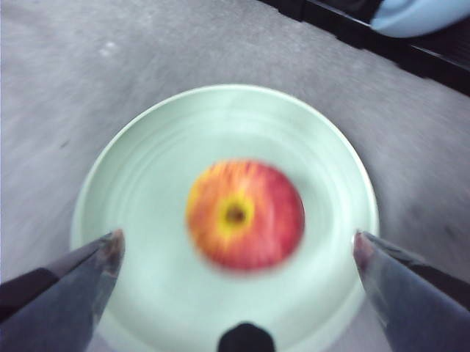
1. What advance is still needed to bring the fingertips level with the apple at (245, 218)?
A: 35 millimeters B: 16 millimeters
A
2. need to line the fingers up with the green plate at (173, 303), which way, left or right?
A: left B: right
A
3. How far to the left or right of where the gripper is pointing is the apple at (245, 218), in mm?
3 millimeters right
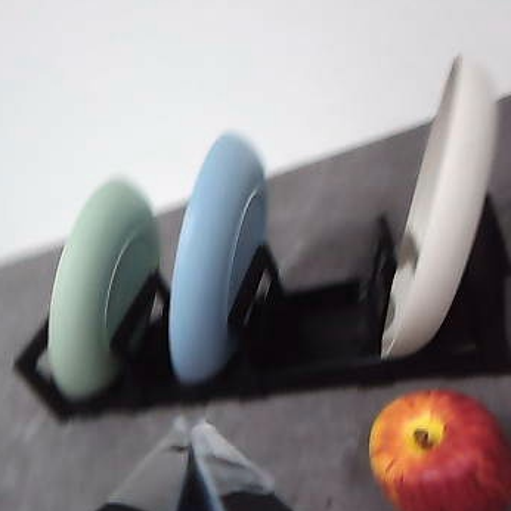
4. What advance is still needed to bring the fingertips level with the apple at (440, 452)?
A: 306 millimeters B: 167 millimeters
B
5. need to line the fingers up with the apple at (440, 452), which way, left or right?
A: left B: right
B
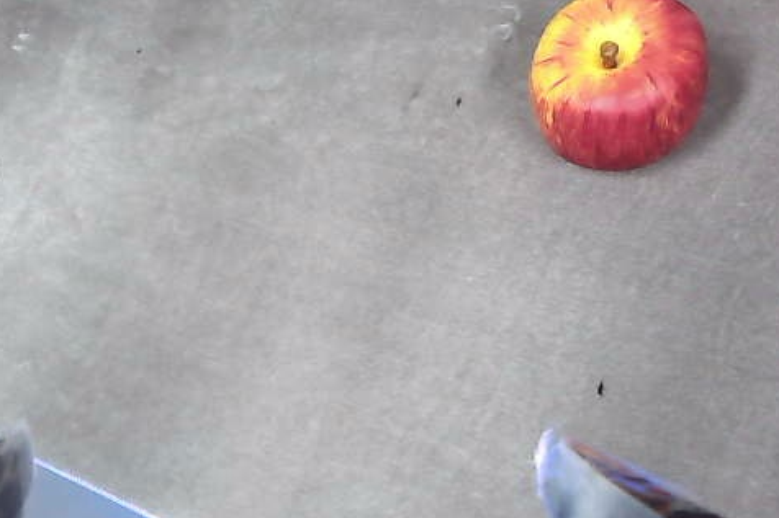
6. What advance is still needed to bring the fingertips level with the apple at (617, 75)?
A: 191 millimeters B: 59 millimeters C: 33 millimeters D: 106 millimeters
A
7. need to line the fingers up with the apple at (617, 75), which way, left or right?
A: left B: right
B
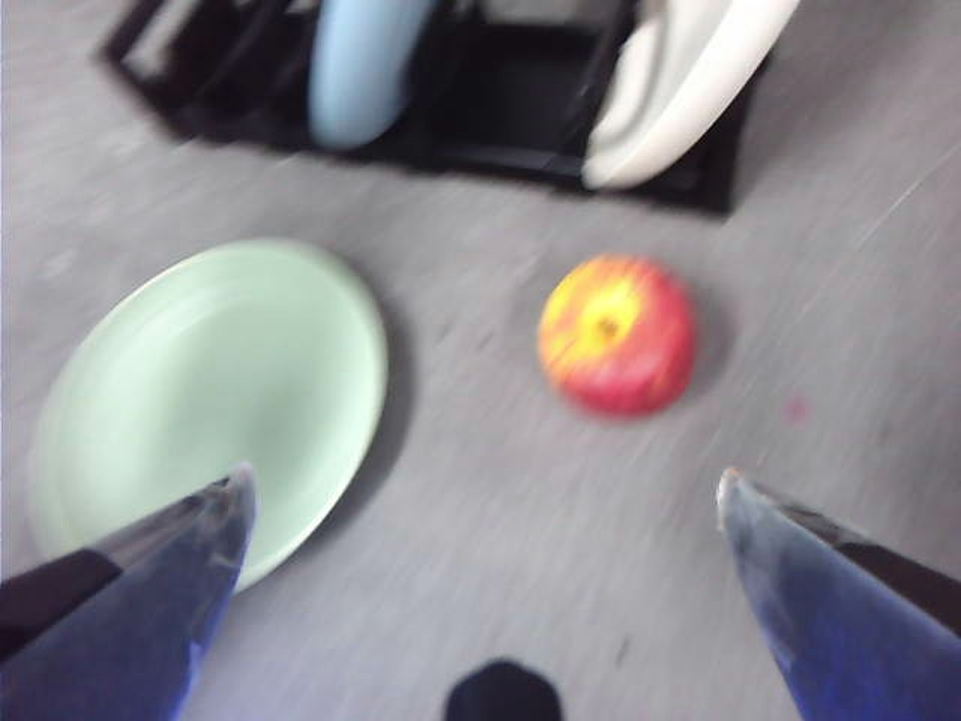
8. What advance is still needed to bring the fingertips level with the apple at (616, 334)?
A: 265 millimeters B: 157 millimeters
B
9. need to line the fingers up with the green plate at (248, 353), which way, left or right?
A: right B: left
B
